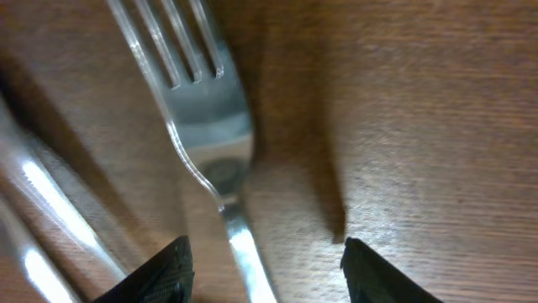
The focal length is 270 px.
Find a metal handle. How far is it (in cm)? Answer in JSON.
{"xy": [256, 272], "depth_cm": 10.9}
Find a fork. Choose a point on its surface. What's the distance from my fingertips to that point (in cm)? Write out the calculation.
Where the fingertips would meet: pixel (265, 250), depth ≈ 9.5 cm
Fork: pixel (200, 99), depth ≈ 8.7 cm
Ahead = object depth - fingertip depth = 8.7 - 9.5 = -0.8 cm
Right of the fingertips ≈ -2.1 cm
Down from the fingertips ≈ -5.1 cm
Distance = √(ahead² + right² + down²) = √((-0.8)² + (-2.1)² + (-5.1)²) = 5.6 cm
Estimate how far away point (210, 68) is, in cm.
8.3
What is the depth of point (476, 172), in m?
0.093
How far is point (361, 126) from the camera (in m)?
0.089
